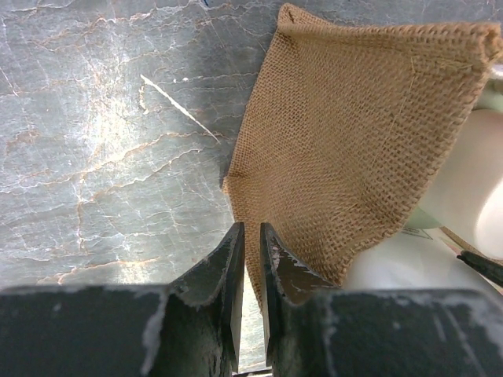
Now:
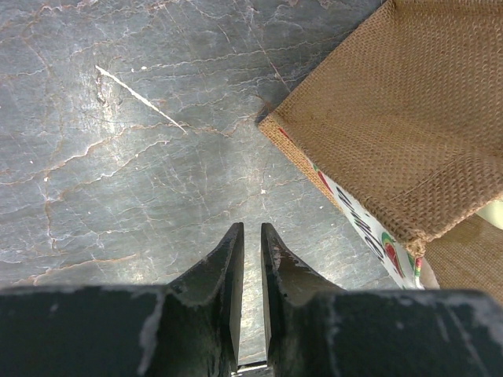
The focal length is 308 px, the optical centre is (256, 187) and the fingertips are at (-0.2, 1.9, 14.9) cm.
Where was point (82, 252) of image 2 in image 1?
[108, 253]
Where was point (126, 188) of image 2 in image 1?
[157, 192]
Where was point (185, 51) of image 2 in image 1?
[225, 65]
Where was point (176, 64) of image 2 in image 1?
[216, 76]
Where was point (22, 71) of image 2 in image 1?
[72, 77]
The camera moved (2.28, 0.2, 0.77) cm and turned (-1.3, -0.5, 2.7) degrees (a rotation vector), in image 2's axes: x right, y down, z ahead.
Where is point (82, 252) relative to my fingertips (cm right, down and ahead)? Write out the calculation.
Match in image 1: (108, 253)
Lens distortion: small
With the camera's turn undone = (108, 253) rotated by (1.3, 0.5, -2.7) degrees = (115, 252)
Disparity in x = 115 − 82 = 33 px
Pixels from centre = 115 − 256 = -141 px
Depth = (focal length × move right − pixels from centre × move ahead) / disparity = (308 × 2.28 − (-141) × 0.77) / 33 = (702.24 − (-108.57)) / 33 = 810.81 / 33 = 24.6 cm
Right of the camera ≈ -14.1 cm
Down from the camera ≈ 5.2 cm
Offset = (right, down, depth) − fingertips = (-14.1, 5.2, 24.6) − (-0.2, 1.9, 14.9) = (-13.9, 3.3, 9.7) cm
If I closed now, would that point be between the fingertips? no
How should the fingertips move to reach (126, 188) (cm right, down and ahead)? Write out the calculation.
Match in image 1: (157, 192)
Lens distortion: small
With the camera's turn undone = (157, 192) rotated by (1.3, 0.5, -2.7) degrees = (160, 190)
Disparity in x = 160 − 126 = 34 px
Pixels from centre = 160 − 256 = -96 px
Depth = (focal length × move right − pixels from centre × move ahead) / disparity = (308 × 2.28 − (-96) × 0.77) / 34 = (702.24 − (-73.92)) / 34 = 776.16 / 34 = 22.8 cm
Right of the camera = (x − centre x) × depth / focal length = (126 − 256) × 22.8 / 308 = -9.6 cm
Down from the camera = (y − centre y) × depth / focal length = (188 − 187) × 22.8 / 308 = 0.1 cm
Offset = (right, down, depth) − fingertips = (-9.6, 0.1, 22.8) − (-0.2, 1.9, 14.9) = (-9.4, -1.8, 7.9) cm
If I closed now, would that point be between the fingertips? no
